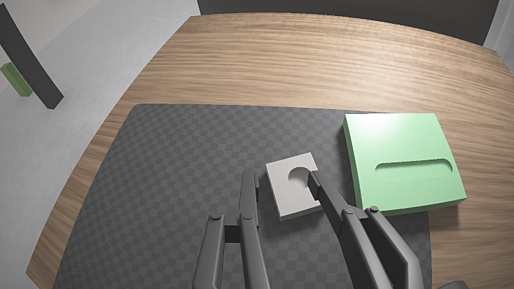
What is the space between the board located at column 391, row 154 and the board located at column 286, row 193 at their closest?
3.1 cm.
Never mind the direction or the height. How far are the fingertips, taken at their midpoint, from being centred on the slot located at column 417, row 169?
15.8 cm.
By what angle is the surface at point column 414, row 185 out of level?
0°.
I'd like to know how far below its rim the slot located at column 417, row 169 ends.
0.4 cm.
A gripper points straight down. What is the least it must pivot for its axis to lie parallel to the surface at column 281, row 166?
90°.
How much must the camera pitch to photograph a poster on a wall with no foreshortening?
54°.
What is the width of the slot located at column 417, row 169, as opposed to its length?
2.3 cm.
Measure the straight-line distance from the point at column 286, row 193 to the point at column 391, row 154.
12.7 cm.
